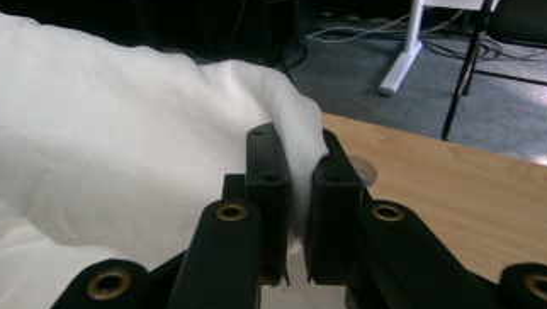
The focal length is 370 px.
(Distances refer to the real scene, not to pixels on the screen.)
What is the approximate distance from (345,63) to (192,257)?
184.4 centimetres

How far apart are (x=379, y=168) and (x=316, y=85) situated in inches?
52.60

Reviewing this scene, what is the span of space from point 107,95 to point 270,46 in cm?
161.6

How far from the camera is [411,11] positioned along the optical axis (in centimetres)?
164.8

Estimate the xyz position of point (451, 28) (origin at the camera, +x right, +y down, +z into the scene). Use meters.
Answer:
(0.899, -0.644, 1.899)

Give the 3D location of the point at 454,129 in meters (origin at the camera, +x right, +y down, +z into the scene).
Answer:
(0.647, -0.090, 1.360)

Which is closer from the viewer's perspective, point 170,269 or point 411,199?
point 170,269

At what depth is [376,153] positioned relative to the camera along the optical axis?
1.304 feet

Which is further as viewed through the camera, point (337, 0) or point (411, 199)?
point (337, 0)

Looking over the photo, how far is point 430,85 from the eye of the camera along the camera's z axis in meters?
1.605

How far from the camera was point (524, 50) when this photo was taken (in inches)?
69.90

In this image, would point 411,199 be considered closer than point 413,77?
Yes

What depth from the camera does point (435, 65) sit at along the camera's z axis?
1.734 metres

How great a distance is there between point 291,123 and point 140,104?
6.7 cm

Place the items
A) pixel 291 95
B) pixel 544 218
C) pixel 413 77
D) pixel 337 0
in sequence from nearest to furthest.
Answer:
pixel 291 95, pixel 544 218, pixel 413 77, pixel 337 0

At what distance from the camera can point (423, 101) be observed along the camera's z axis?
1.522 meters

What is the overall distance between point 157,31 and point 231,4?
0.356 metres

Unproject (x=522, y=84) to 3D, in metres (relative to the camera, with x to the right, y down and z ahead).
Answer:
(1.017, -0.290, 1.556)

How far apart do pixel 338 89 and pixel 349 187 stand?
5.270 ft

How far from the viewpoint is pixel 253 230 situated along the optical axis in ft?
0.223

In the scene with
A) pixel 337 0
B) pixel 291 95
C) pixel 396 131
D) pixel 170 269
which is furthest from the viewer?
pixel 337 0

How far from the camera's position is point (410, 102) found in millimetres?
1522

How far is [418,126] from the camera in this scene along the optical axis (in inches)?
55.06
